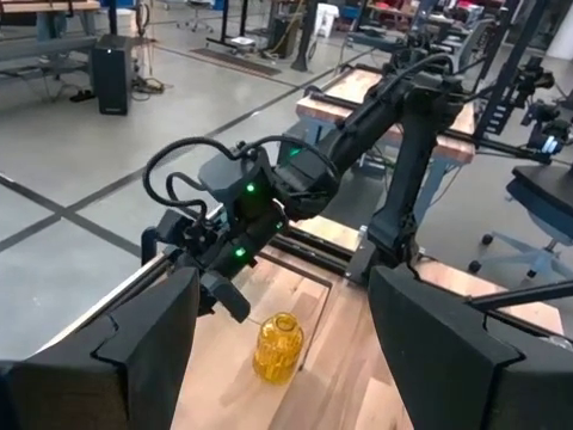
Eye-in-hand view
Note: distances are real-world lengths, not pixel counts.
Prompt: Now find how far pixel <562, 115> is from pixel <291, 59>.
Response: approx. 17 feet

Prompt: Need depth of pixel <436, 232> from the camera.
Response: approx. 9 feet

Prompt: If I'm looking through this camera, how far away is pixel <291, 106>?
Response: approx. 15 feet

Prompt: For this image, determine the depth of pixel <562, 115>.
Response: approx. 5 feet

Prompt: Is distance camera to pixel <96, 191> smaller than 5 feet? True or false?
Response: false

